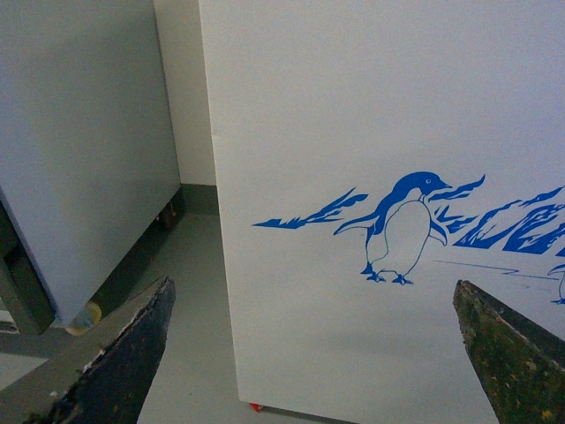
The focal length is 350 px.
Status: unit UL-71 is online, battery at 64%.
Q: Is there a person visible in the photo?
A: No, there is not.
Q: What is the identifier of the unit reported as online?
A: UL-71
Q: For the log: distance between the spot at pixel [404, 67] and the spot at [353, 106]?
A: 4.8 cm.
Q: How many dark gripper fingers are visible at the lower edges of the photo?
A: Two
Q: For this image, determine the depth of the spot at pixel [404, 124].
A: 29.5 cm.
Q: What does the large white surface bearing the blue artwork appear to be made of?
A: Painted metal
